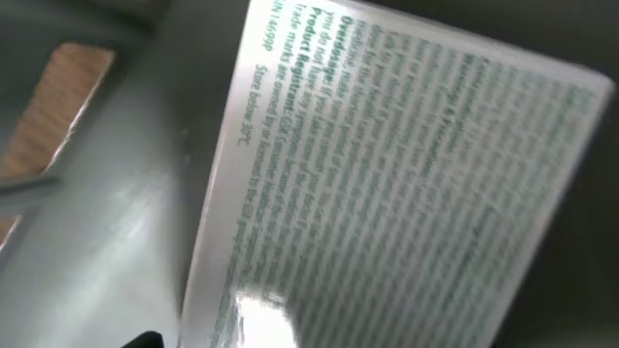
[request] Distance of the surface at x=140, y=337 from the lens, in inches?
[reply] I'd estimate 3.4 in.
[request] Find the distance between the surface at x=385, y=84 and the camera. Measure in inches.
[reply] 2.4 in, roughly.
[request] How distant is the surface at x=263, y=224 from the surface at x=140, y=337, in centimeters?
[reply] It comes to 4.1 cm.
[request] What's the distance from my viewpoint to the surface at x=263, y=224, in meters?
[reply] Estimated at 0.068 m.
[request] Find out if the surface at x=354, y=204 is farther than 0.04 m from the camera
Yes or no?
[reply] yes
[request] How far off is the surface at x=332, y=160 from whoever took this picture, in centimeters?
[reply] It's roughly 6.4 cm from the lens.
